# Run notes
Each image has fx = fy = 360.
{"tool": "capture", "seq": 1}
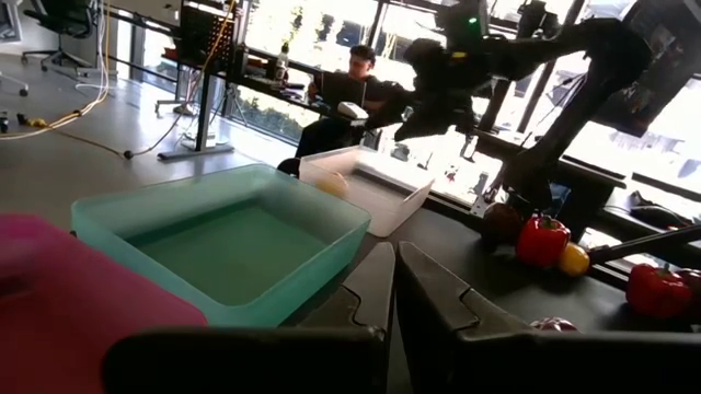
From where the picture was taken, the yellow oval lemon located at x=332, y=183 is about 56 cm away.
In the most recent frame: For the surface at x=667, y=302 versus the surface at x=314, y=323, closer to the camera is the surface at x=314, y=323.
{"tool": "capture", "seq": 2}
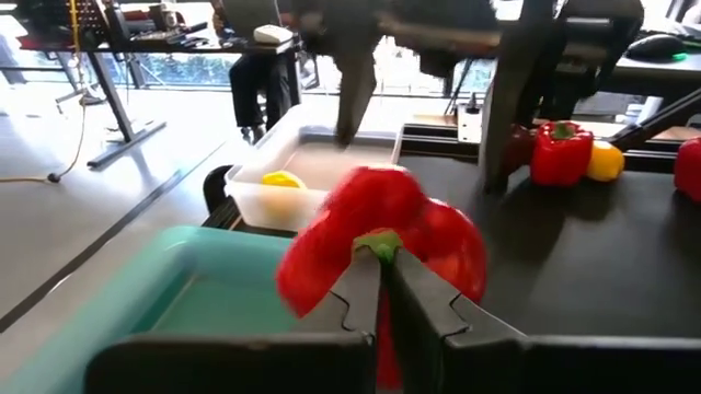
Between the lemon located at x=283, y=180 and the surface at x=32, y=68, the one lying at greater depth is the surface at x=32, y=68.
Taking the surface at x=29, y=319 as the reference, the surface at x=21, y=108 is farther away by 175 cm.
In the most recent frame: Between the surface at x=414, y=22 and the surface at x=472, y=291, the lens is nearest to the surface at x=472, y=291.
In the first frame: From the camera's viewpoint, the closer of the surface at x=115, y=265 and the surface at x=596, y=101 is the surface at x=115, y=265.
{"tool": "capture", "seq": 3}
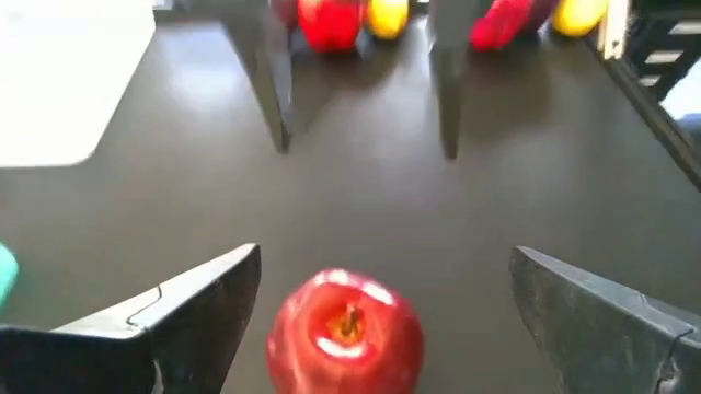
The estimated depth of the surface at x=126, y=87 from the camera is 36 cm.
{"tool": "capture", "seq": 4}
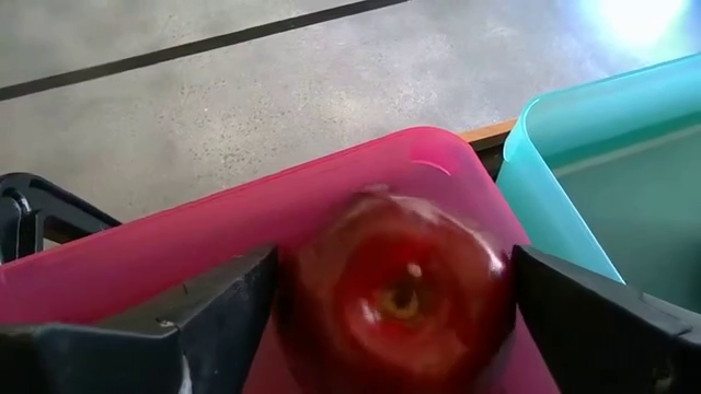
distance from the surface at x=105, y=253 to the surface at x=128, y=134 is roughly 131 cm
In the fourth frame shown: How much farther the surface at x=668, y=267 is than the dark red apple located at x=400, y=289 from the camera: 8 cm.
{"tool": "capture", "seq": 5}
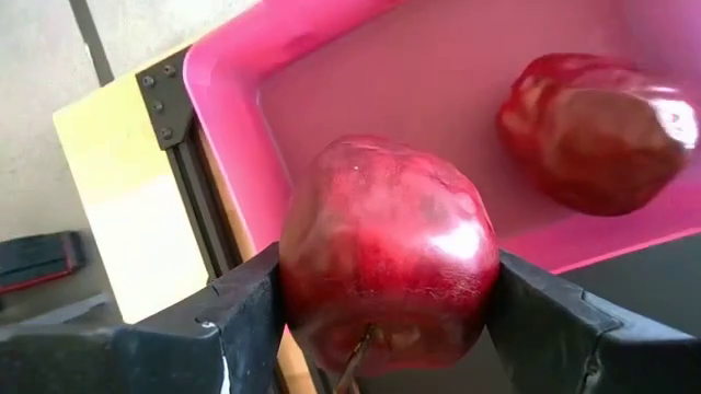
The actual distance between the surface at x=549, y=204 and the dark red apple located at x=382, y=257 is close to 18 cm.
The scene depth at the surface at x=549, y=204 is 22 cm.
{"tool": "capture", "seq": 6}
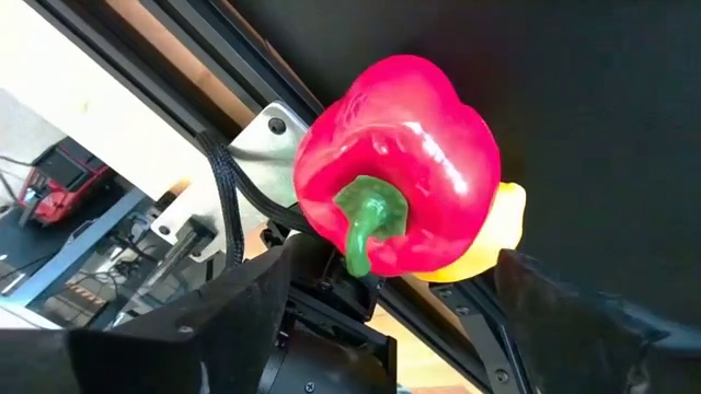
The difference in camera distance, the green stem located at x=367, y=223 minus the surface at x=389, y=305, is -15 cm.
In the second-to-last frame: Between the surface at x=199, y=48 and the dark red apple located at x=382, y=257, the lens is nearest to the dark red apple located at x=382, y=257.
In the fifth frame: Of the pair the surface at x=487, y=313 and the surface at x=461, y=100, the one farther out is the surface at x=461, y=100.
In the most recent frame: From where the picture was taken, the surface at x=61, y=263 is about 87 cm away.
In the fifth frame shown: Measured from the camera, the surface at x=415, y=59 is 23 cm away.
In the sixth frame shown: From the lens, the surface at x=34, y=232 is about 99 cm away.
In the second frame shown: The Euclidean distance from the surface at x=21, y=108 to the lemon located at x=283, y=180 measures 401 cm.
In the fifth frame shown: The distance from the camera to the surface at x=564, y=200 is 19 cm.
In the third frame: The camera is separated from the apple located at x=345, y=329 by 15 cm.
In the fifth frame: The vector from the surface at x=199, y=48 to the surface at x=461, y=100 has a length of 16 cm.
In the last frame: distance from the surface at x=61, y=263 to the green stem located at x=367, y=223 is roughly 106 cm
